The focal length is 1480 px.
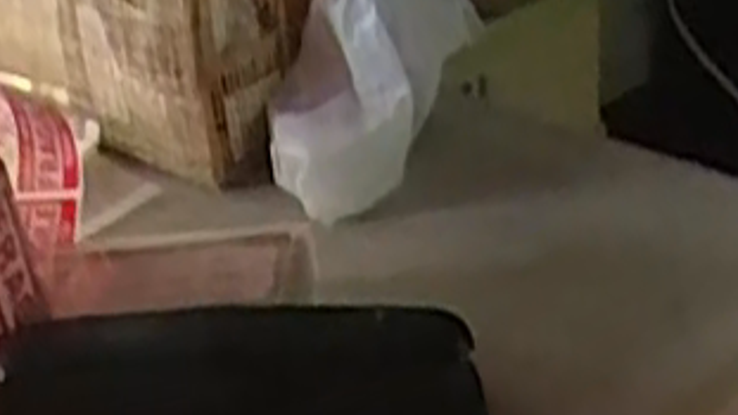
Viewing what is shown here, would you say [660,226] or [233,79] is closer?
[660,226]

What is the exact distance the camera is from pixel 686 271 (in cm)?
57.0

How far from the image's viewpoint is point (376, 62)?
2.089 ft

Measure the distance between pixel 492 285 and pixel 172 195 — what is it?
17.1cm

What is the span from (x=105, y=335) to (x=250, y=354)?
47mm

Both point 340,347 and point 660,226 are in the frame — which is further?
point 660,226

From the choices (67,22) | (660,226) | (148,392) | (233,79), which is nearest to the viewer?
(148,392)

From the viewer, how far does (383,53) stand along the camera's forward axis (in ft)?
2.077

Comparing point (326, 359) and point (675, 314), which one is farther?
point (675, 314)

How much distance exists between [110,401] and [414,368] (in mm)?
98

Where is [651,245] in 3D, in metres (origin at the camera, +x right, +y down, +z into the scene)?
(0.113, 0.015, 0.588)

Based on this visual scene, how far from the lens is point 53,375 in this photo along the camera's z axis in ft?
1.564

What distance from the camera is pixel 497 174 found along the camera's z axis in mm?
638

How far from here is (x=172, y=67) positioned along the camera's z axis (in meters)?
0.644

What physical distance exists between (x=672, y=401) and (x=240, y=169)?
257mm

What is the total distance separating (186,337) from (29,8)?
243 mm

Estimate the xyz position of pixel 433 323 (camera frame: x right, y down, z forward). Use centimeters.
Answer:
(2.1, 3.8, 48.4)

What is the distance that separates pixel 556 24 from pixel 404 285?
606mm

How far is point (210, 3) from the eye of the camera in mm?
652

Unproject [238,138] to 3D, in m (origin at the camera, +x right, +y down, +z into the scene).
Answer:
(-0.060, -0.031, 0.682)

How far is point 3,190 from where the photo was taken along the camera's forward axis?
0.523 metres

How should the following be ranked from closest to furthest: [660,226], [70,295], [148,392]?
1. [148,392]
2. [70,295]
3. [660,226]

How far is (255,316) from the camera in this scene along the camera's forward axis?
19.39 inches
